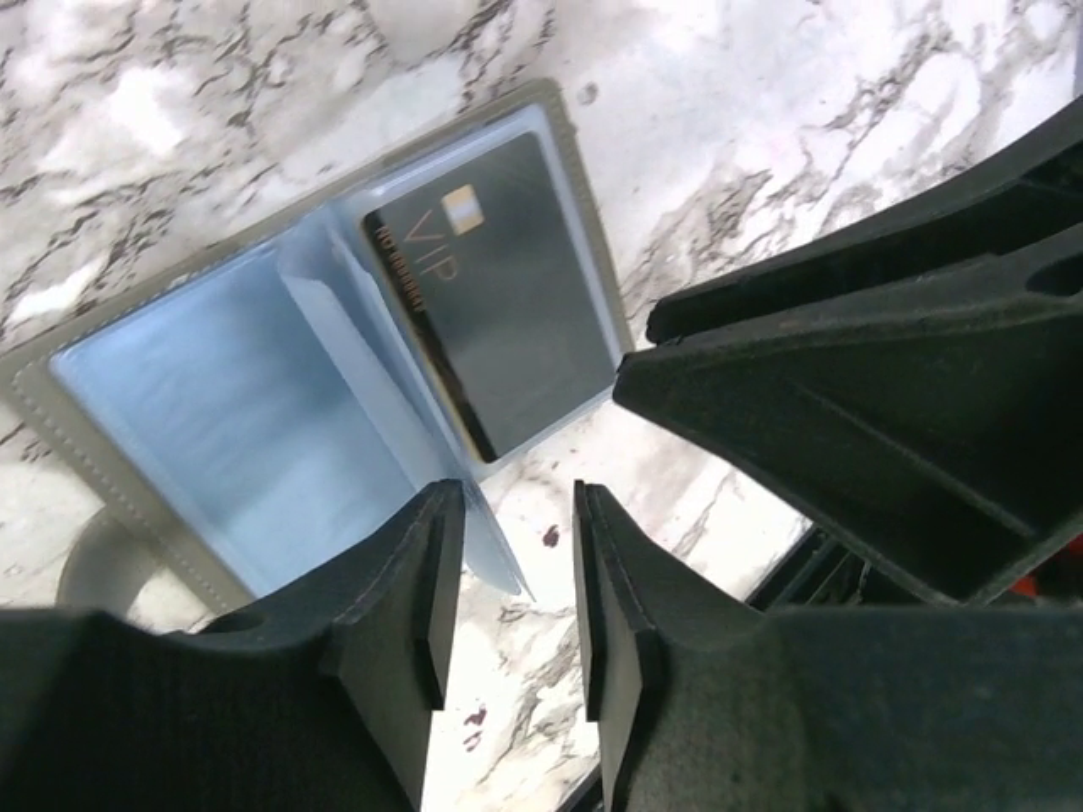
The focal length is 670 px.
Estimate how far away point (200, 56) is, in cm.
14.4
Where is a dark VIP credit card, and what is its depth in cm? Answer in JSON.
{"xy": [476, 249], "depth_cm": 18.2}
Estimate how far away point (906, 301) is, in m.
0.109
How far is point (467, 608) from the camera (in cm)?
24.1
